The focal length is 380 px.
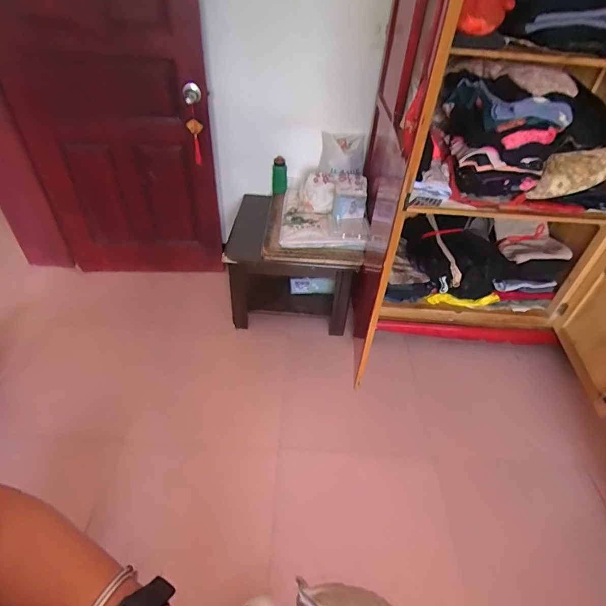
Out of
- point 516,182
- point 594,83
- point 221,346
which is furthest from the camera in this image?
point 221,346

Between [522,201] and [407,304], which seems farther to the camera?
[407,304]

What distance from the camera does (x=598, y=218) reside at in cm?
145.2

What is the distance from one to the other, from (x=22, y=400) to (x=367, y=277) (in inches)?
69.00

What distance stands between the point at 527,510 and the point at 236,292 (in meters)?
1.52

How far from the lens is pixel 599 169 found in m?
1.37

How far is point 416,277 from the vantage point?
167.1 centimetres

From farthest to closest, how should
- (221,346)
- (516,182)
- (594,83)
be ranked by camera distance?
(221,346) > (594,83) > (516,182)

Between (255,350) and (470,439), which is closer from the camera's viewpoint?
(470,439)

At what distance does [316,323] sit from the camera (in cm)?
194.0

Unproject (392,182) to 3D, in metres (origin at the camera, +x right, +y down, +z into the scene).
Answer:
(0.332, -0.450, 1.413)

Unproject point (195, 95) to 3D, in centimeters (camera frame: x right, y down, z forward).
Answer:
(-43.0, -82.8, 151.6)

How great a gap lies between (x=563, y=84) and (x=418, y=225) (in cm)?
82.8

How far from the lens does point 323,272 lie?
1.87 metres

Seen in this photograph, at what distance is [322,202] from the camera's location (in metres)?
1.76

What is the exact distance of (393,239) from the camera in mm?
1013

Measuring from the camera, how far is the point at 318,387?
1.82 meters

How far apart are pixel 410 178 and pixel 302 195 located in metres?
0.93

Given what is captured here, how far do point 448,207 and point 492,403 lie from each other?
97.2cm

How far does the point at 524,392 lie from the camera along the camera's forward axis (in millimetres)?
1783

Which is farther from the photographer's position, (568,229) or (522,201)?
(568,229)

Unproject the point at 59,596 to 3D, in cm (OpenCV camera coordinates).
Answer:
(-18.0, 21.7, 28.0)

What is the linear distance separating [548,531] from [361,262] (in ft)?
4.17
